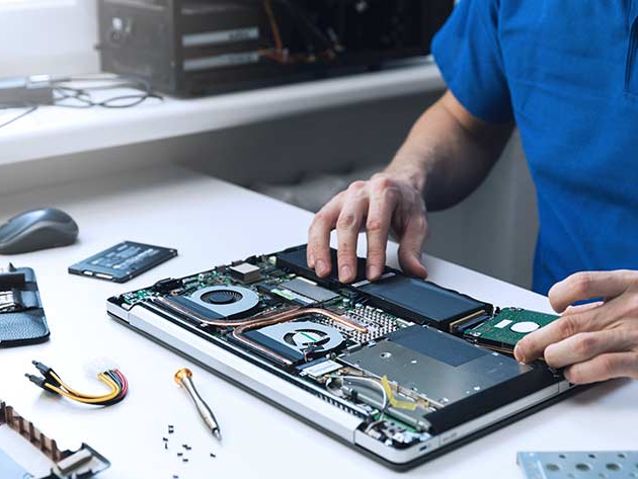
range to the ssd drive: 152 cm
the aluminum laptop chassis at column 330, row 404 overall length: 39 cm
Distance (the aluminum laptop chassis at column 330, row 404, the disassembled laptop at column 351, row 350): 8 cm
closest between the disassembled laptop and the black mouse at column 33, row 232: the disassembled laptop
the disassembled laptop major axis length: 39 cm
the ssd drive longest dimension: 11 cm
camera-to-aluminum laptop chassis at column 330, row 404 distance: 119 cm
